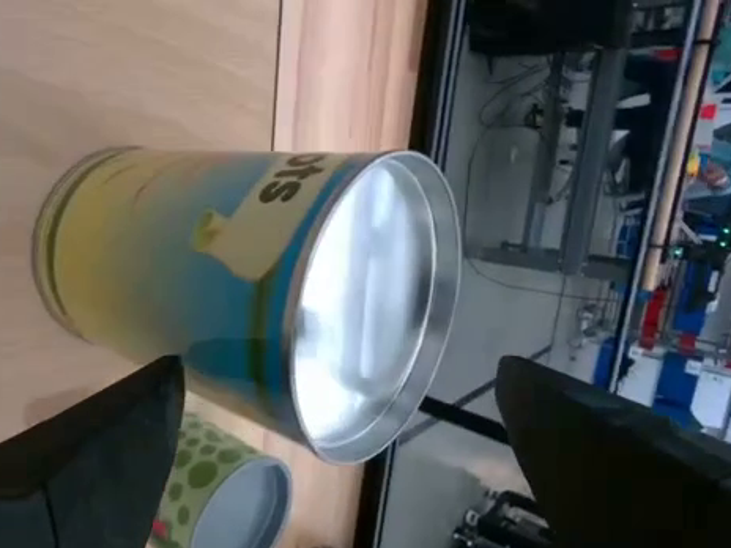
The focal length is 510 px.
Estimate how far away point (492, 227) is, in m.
2.806
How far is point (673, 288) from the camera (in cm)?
318.8
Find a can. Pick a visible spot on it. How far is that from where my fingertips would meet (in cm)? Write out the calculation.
Where the fingertips would meet: pixel (349, 373), depth ≈ 10.9 cm
Can: pixel (260, 262), depth ≈ 10.1 cm
Ahead = object depth − fingertip depth = 10.1 − 10.9 = -0.8 cm
Right of the fingertips ≈ -1.8 cm
Down from the fingertips ≈ -2.3 cm
Straight-line distance = √(ahead² + right² + down²) = √((-0.8)² + (-1.8)² + (-2.3)²) = 3.0 cm
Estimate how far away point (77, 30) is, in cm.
15.0
